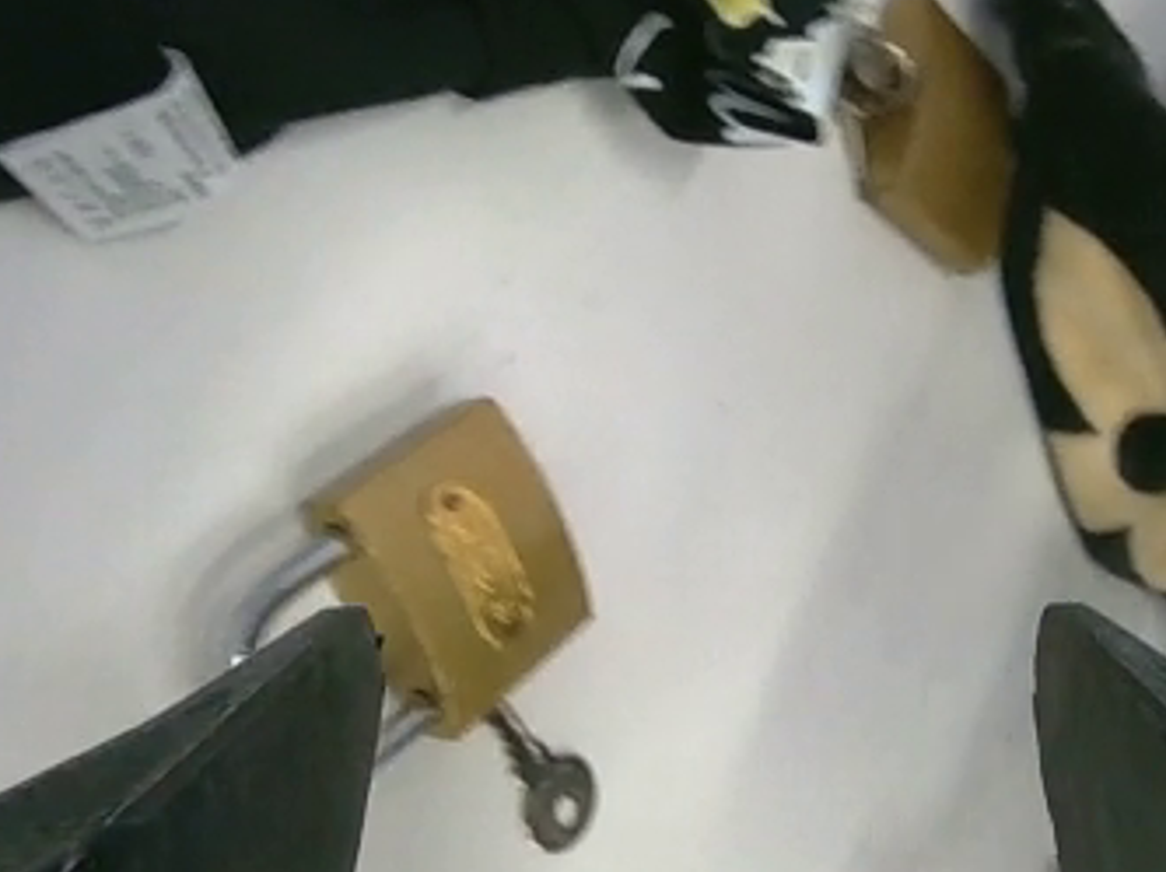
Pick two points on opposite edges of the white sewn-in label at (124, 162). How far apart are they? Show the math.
Real span ≈ 2.8 cm
Edge pixels: (45, 209), (215, 111)
Span in the image = sqrt((215 - 45)^2 + (209 - 111)^2) = 196 px
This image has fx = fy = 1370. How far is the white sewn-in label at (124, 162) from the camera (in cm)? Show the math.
Distance from the camera = focal length * real span / span in the image = 1370 * 2.8 / 196 = 19.6 cm
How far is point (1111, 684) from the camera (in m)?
0.120
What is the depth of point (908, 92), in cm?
36.3
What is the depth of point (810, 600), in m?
0.332
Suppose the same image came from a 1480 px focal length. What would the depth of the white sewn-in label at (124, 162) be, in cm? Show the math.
Distance from the camera = focal length * real span / span in the image = 1480 * 2.8 / 196 = 21.1 cm
